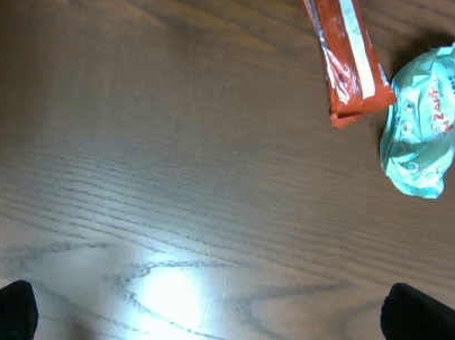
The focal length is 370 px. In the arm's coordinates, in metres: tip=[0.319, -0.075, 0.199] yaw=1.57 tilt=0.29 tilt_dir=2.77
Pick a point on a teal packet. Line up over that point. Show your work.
Teal packet: pixel (425, 119)
Spot straight below the gripper: (178, 168)
Gap right in the picture ≈ 0.186 m
Gap up in the picture ≈ 0.043 m
Picture right, in the arm's axes = (cos(yaw), sin(yaw)) = (cos(1.57), sin(1.57)) = (0.001, 1.000)
Picture up, in the arm's axes = (-sin(yaw), cos(yaw)) = (-1.000, 0.001)
Move = gap right × picture right + gap up × picture up = 0.186 × (0.001, 1.000) + 0.043 × (-1.000, 0.001) = (-0.043, 0.186) m
Goal = tip + move = (0.319, -0.075) + (-0.043, 0.186) = (0.276, 0.111) m
Distance to move = √((-0.043)² + 0.186²) = 0.191 m
Lined up before the move (within 0.02 m)? 0.191 ≥ 0.02, so no
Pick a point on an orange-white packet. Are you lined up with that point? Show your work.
Orange-white packet: pixel (360, 90)
Spot straight below the gripper: (178, 168)
Gap right in the picture ≈ 0.136 m
Gap up in the picture ≈ 0.064 m
Picture right, in the arm's axes = (cos(yaw), sin(yaw)) = (cos(1.57), sin(1.57)) = (0.001, 1.000)
Picture up, in the arm's axes = (-sin(yaw), cos(yaw)) = (-1.000, 0.001)
Move = gap right × picture right + gap up × picture up = 0.136 × (0.001, 1.000) + 0.064 × (-1.000, 0.001) = (-0.064, 0.136) m
Goal = tip + move = (0.319, -0.075) + (-0.064, 0.136) = (0.255, 0.061) m
Distance to move = √((-0.064)² + 0.136²) = 0.150 m
Lined up (within 0.02 m)? 0.150 ≥ 0.02, so no
